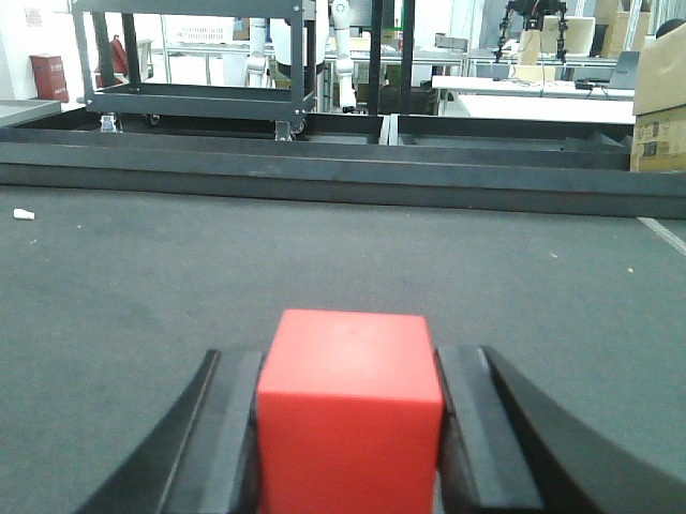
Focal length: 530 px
Farther one, pixel (304, 211) or the red cube near (348, 411)? pixel (304, 211)
Hey, which is nearer the camera, pixel (254, 105) or pixel (504, 185)? pixel (504, 185)
Does pixel (647, 490) appear closer to the camera than pixel (526, 282) in this picture? Reply YES or NO. YES
